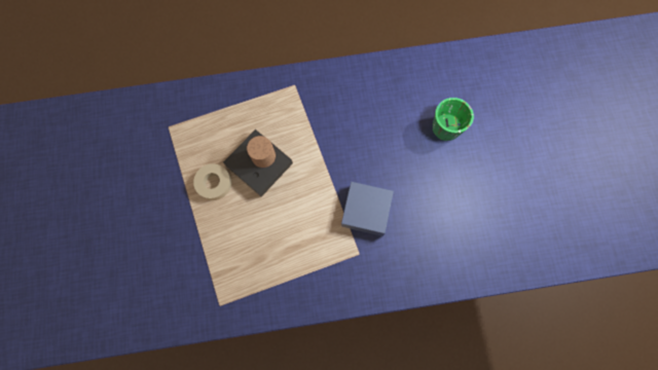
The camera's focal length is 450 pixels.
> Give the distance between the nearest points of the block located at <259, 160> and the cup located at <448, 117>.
28.2 cm
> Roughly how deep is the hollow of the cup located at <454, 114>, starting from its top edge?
5.4 cm
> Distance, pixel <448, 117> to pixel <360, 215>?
27.5 cm
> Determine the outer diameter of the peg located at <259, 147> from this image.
4.5 cm
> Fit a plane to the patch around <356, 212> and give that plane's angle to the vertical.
90°
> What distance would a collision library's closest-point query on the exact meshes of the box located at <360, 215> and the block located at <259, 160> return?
12.1 cm
